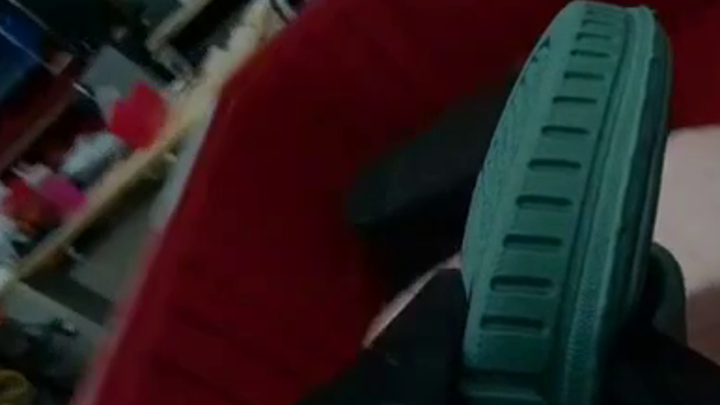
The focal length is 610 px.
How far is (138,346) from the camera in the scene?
0.286 metres

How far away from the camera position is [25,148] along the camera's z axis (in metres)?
4.516

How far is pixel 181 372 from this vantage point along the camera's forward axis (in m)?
0.289

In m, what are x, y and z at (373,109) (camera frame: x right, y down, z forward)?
(0.013, -0.075, 0.490)

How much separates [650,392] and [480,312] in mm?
26

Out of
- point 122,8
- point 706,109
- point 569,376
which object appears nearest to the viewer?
point 569,376

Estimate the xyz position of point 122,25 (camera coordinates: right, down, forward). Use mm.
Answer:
(-1565, -1187, 4294)

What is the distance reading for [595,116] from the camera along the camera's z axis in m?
0.090

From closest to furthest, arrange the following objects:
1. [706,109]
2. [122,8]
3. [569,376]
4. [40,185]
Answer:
[569,376] → [706,109] → [40,185] → [122,8]

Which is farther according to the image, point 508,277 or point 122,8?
point 122,8

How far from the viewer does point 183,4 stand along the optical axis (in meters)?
4.158

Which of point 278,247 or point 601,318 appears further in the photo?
point 278,247

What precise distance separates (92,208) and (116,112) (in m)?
0.321

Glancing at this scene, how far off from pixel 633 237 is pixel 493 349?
26mm

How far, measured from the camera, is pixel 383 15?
0.451m

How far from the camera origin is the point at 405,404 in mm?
61

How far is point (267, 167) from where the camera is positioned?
0.446 meters

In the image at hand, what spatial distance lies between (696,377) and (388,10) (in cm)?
42.0

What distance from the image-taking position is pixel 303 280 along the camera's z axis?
398 millimetres

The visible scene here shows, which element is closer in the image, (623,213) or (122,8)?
(623,213)

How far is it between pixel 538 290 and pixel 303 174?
39.8 cm

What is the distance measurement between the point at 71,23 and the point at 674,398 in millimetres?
4824

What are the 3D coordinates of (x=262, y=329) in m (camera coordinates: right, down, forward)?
(-0.052, 0.070, 0.345)
